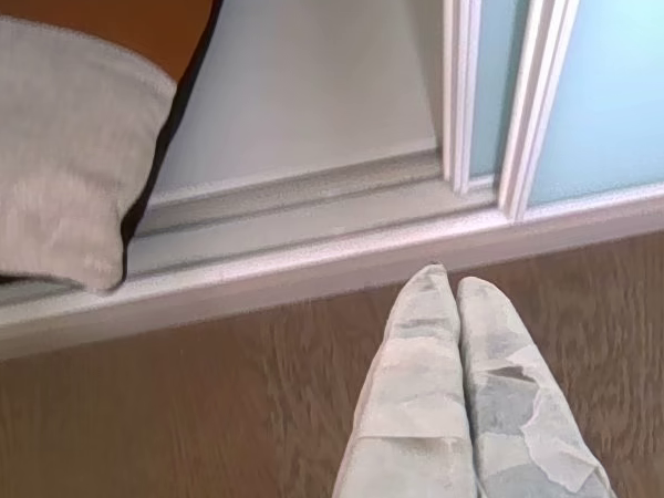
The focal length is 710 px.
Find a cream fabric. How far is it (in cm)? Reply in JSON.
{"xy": [54, 101], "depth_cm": 58.3}
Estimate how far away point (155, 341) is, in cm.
74.5
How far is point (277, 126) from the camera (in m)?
0.72
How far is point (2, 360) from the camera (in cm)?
74.4
